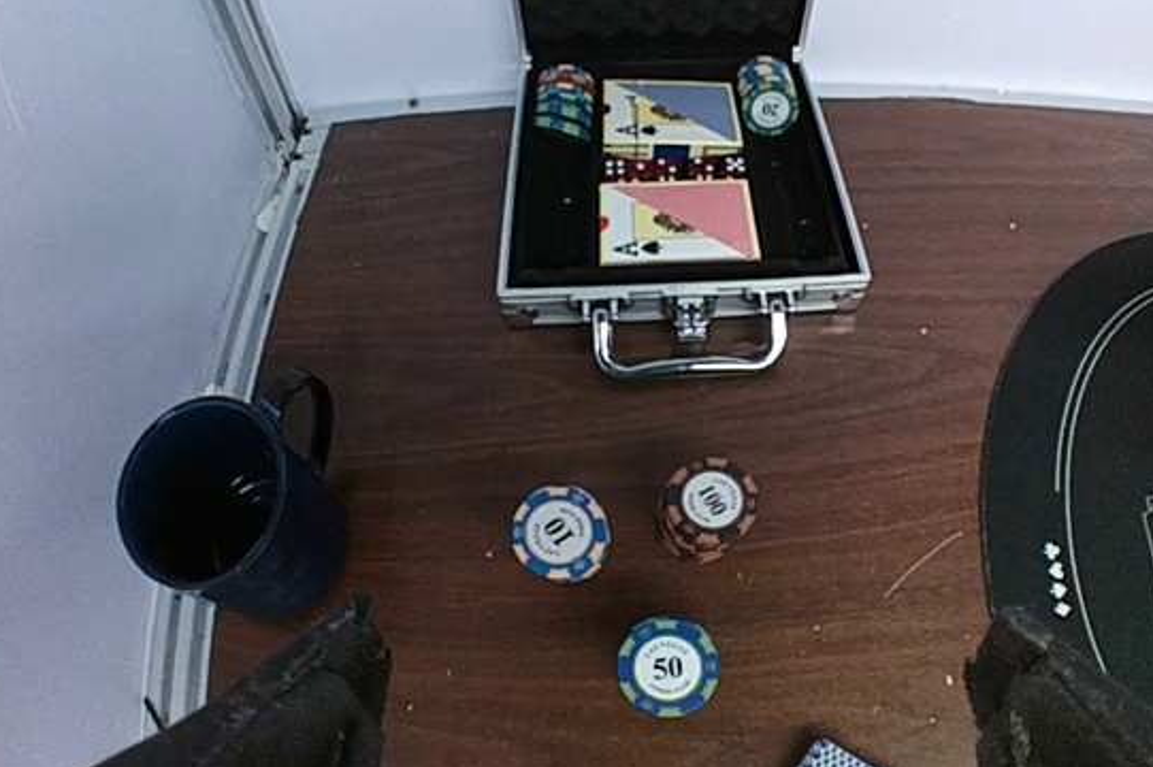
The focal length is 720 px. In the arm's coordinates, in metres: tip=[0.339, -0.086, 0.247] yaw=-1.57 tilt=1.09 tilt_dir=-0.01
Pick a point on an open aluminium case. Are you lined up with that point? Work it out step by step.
Open aluminium case: pixel (674, 203)
Where the gripper would land, going straight down: (659, 733)
Error right in the picture ≈ 0.002 m
Error up in the picture ≈ 0.289 m
Picture right, in the arm's axes = (cos(yaw), sin(yaw)) = (cos(-1.57), sin(-1.57)) = (0.001, -1.000)
Picture up, in the arm's axes = (-sin(yaw), cos(yaw)) = (1.000, 0.001)
Move = error right · picture right + error up · picture up = 0.002 · (0.001, -1.000) + 0.289 · (1.000, 0.001) = (0.289, -0.002) m
Target = tip + move = (0.339, -0.086) + (0.289, -0.002) = (0.628, -0.088) m
Length of the move = √(0.289² + (-0.002)²) = 0.289 m
Lined up (within 0.02 m)? 0.289 ≥ 0.02, so no
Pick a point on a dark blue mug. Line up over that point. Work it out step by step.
Dark blue mug: pixel (222, 506)
Where the gripper would land, going straight down: (659, 733)
Error right in the picture ≈ -0.227 m
Error up in the picture ≈ 0.084 m
Picture right, in the arm's axes = (cos(yaw), sin(yaw)) = (cos(-1.57), sin(-1.57)) = (0.001, -1.000)
Picture up, in the arm's axes = (-sin(yaw), cos(yaw)) = (1.000, 0.001)
Move = error right · picture right + error up · picture up = -0.227 · (0.001, -1.000) + 0.084 · (1.000, 0.001) = (0.084, 0.227) m
Target = tip + move = (0.339, -0.086) + (0.084, 0.227) = (0.423, 0.141) m
Length of the move = √(0.084² + 0.227²) = 0.242 m
Lined up before the move (within 0.02 m)? 0.242 ≥ 0.02, so no
